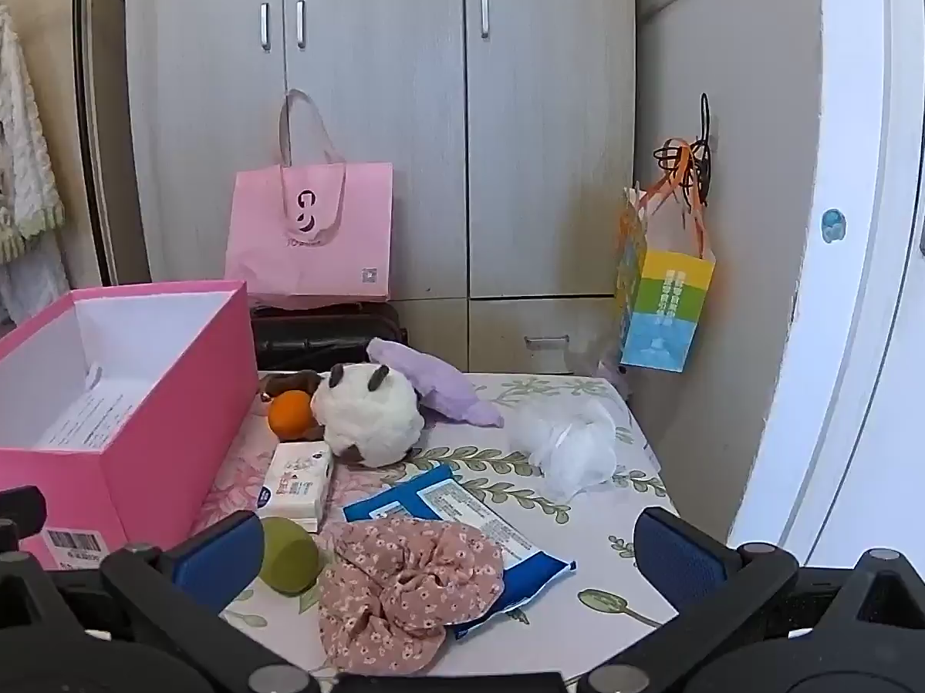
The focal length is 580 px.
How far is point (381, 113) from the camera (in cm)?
103.3
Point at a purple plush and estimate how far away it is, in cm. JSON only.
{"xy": [433, 379], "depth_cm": 46.7}
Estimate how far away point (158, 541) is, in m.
0.31
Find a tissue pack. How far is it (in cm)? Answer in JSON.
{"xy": [299, 479], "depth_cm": 38.8}
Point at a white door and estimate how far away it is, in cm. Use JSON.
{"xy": [919, 353], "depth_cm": 54.0}
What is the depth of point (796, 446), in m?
0.63
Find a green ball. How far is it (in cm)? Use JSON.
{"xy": [290, 554], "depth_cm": 30.9}
